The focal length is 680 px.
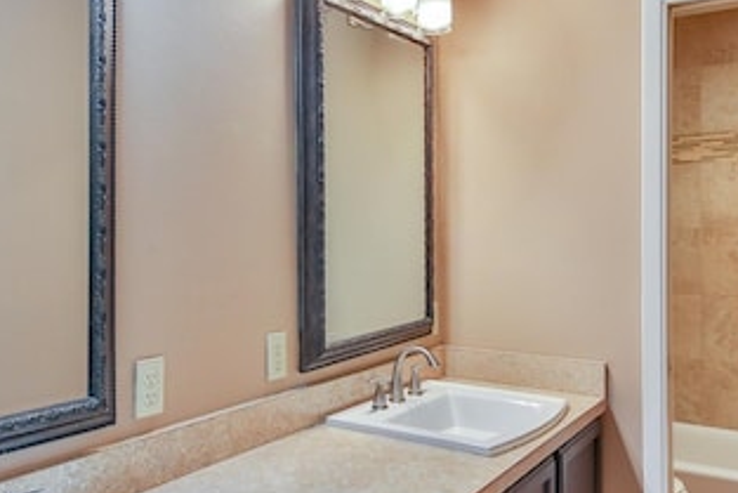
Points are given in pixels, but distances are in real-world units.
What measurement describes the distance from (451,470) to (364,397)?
0.55 meters

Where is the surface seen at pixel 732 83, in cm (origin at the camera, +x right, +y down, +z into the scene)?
(184, -83, 348)

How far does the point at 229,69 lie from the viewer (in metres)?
1.61

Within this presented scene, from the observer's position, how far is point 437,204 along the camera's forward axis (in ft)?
8.03

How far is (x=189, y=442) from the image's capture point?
1.48 m

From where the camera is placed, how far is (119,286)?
136 cm

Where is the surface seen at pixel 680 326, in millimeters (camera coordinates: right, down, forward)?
(1642, 421, 3657)

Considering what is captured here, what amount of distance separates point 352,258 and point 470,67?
2.86ft

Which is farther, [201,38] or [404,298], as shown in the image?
[404,298]

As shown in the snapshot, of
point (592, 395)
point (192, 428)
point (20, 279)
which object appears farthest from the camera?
point (592, 395)

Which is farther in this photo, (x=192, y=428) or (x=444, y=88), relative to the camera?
(x=444, y=88)

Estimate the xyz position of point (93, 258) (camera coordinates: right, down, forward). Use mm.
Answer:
(-532, 22, 1299)

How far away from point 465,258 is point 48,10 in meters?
1.59

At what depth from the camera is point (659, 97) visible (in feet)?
6.78

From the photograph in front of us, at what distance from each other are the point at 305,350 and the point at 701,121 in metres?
2.75

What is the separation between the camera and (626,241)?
2.13 m

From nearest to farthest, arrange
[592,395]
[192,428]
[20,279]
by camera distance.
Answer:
1. [20,279]
2. [192,428]
3. [592,395]

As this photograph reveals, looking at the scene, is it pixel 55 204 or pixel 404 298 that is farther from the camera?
pixel 404 298

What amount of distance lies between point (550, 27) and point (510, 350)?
3.55ft

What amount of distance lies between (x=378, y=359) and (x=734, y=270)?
231 cm

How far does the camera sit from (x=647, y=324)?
2095mm

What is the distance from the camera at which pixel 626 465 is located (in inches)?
85.0

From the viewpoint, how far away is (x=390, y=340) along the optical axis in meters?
2.16
